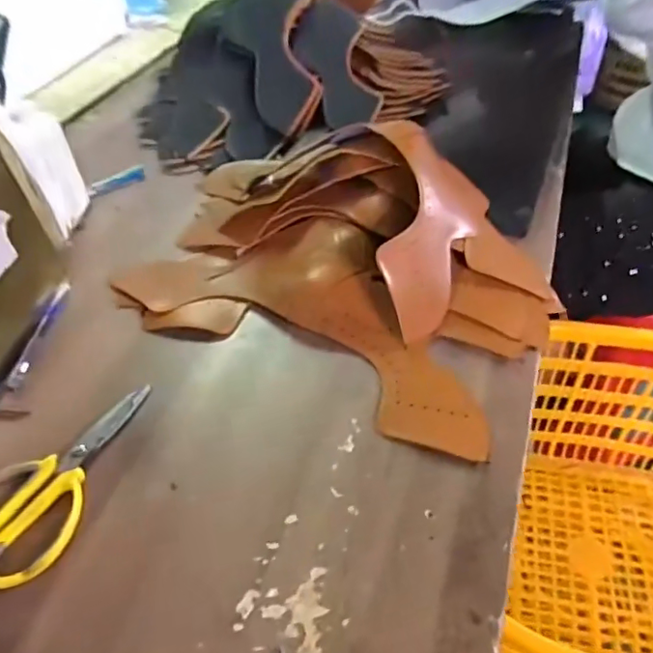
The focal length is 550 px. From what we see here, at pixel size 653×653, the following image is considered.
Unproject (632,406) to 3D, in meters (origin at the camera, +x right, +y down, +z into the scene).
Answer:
(0.500, 0.131, 0.862)

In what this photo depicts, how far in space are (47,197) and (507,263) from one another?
0.501 metres

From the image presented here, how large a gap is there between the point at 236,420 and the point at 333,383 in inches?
3.62

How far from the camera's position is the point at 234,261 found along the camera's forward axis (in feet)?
2.001

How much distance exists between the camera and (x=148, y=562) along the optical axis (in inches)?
15.34

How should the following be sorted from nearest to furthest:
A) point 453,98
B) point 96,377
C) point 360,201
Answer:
point 96,377
point 360,201
point 453,98

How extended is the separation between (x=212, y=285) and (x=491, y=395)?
30.3 cm

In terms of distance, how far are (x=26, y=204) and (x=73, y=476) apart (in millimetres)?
279

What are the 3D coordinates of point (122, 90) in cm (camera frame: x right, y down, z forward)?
(-32.2, -37.1, 92.1)

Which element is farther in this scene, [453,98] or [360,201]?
[453,98]

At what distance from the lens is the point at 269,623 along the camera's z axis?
355 mm

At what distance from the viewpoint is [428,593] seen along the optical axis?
0.360 m

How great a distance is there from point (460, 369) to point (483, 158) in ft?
2.917

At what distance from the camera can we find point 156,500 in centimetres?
42.3

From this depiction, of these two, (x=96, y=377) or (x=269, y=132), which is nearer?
(x=96, y=377)

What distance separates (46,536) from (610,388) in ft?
2.604

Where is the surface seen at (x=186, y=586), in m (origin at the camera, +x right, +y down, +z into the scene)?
(-0.097, 0.182, 0.376)

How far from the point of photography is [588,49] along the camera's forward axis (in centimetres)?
180.9

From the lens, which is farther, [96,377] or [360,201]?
[360,201]

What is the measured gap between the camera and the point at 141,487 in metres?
0.432

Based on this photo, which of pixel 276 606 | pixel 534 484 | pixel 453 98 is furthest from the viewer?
pixel 453 98

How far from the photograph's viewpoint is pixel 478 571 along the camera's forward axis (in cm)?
36.7

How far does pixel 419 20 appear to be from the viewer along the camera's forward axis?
1.171 m
